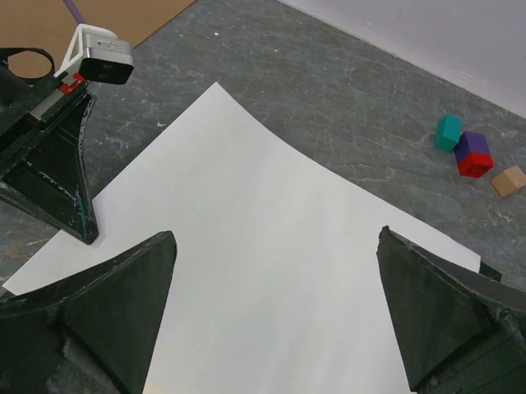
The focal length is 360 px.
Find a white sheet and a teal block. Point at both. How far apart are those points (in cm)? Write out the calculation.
White sheet: pixel (277, 326), depth ≈ 36.5 cm
Teal block: pixel (449, 130), depth ≈ 51.7 cm
Difference across the image ≈ 34.0 cm
Depth difference = 51.7 - 36.5 = 15.2 cm
Distance = √(difference across the image² + depth difference²) = √(34.0² + 15.2²) = 37.2 cm
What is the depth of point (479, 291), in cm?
8.2
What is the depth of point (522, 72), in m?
0.576
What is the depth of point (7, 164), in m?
0.248
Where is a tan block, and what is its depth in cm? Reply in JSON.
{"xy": [512, 180], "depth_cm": 49.0}
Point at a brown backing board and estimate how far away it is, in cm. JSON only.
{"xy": [33, 24], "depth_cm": 50.0}
